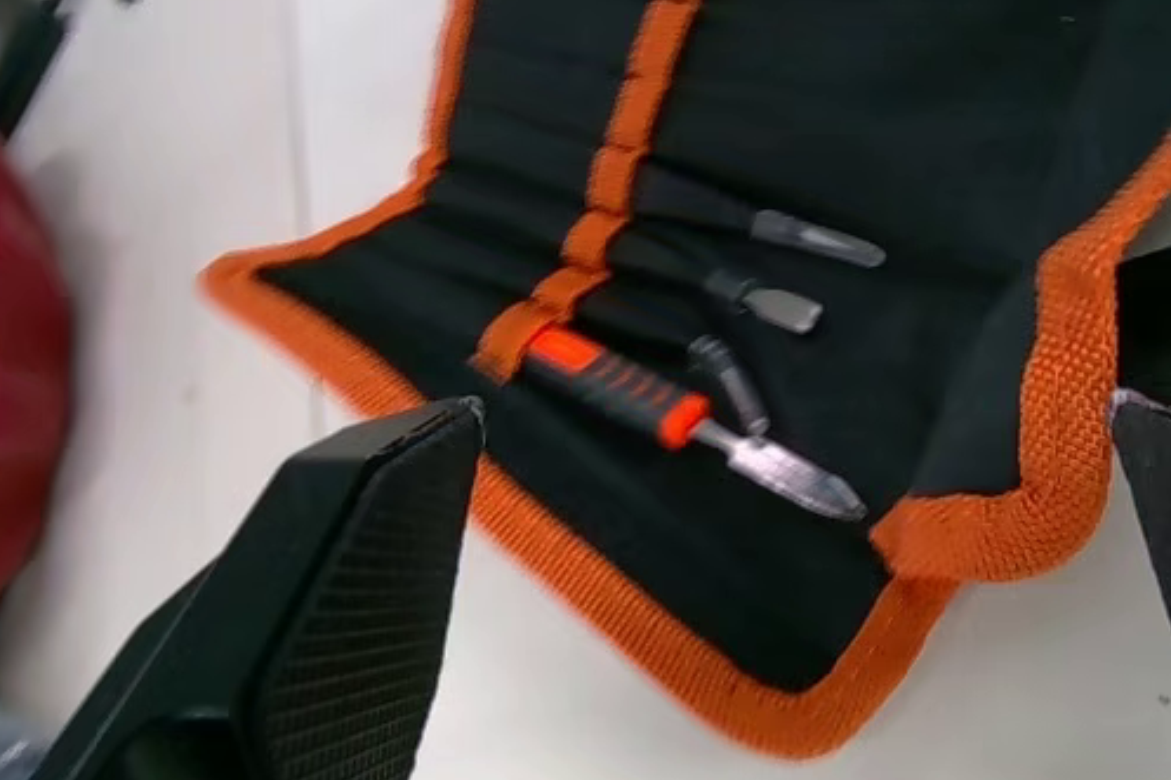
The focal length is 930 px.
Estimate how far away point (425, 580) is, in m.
0.083
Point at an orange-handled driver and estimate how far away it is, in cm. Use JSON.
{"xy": [580, 368], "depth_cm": 18.8}
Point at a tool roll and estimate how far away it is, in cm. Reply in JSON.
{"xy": [795, 29], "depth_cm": 19.2}
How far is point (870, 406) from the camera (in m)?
0.166
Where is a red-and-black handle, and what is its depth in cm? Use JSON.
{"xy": [632, 394], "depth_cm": 18.1}
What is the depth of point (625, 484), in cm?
18.0
